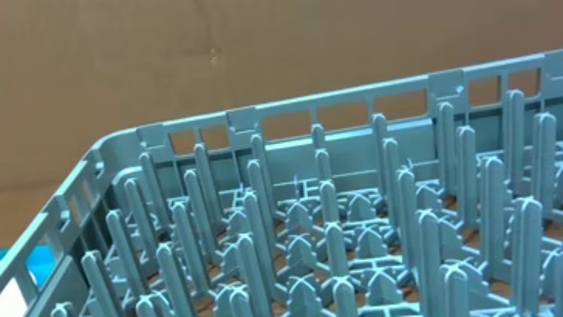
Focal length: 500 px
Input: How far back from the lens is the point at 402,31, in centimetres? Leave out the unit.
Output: 57.6
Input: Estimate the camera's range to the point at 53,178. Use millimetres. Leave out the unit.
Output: 676
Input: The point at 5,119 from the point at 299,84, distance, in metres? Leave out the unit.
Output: 0.402
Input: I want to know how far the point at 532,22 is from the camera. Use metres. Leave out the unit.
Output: 0.567
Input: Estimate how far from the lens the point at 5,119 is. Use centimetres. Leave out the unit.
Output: 64.3
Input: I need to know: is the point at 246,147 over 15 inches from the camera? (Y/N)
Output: Y
